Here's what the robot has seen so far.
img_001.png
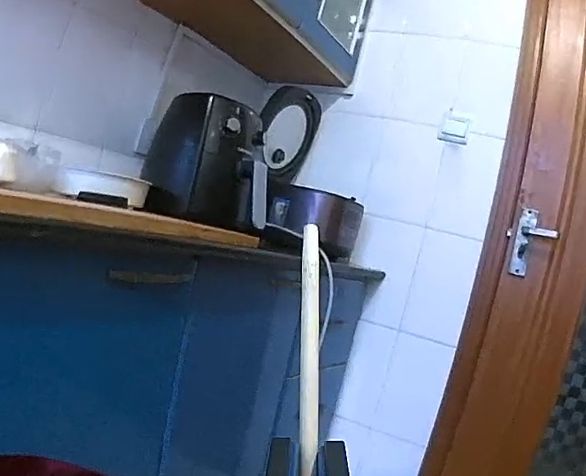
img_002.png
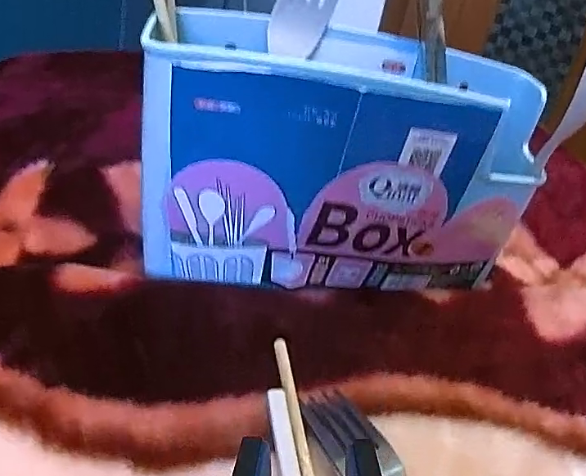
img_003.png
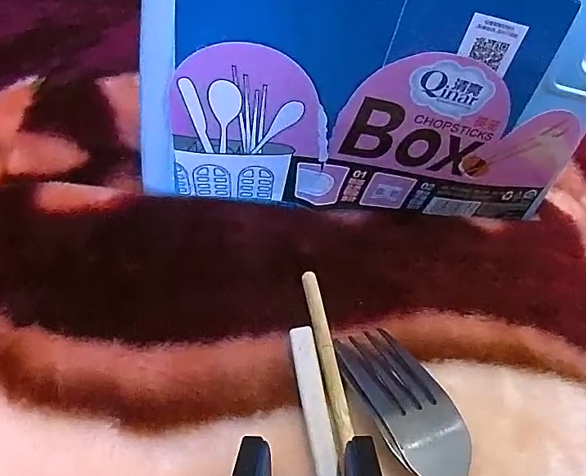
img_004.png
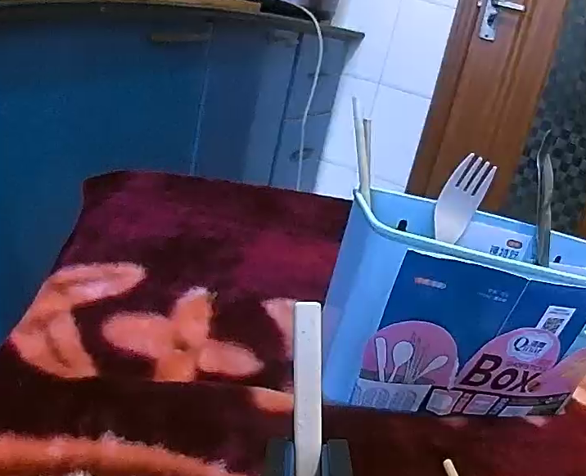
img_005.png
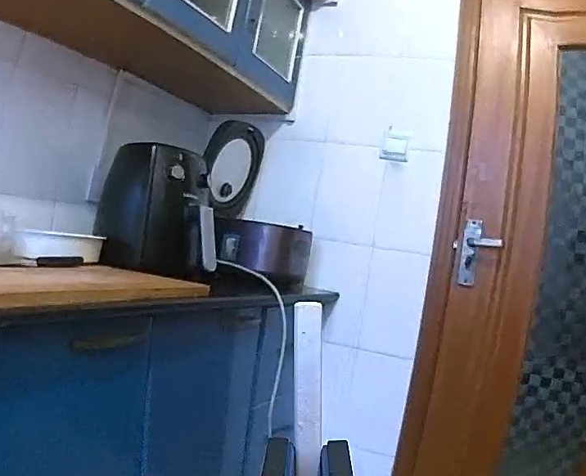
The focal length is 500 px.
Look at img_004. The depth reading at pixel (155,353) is 0.3 m.
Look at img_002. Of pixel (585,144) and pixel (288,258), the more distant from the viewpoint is pixel (585,144).
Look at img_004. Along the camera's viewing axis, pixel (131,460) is 0.2 m out.
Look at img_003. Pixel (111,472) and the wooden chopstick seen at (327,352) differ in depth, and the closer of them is pixel (111,472).
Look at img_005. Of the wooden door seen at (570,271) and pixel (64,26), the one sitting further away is the wooden door seen at (570,271).
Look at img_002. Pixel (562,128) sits 0.2 m from the camera.
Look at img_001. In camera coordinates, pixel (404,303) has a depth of 1.4 m.
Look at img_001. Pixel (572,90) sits 1.2 m from the camera.
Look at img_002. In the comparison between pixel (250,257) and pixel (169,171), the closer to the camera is pixel (169,171).
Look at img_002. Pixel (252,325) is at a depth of 0.2 m.
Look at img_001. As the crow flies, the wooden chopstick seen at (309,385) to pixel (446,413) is 1.3 m.
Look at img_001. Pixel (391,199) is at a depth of 1.4 m.
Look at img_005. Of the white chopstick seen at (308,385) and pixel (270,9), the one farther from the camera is pixel (270,9).
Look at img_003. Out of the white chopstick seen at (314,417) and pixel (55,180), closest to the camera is the white chopstick seen at (314,417).
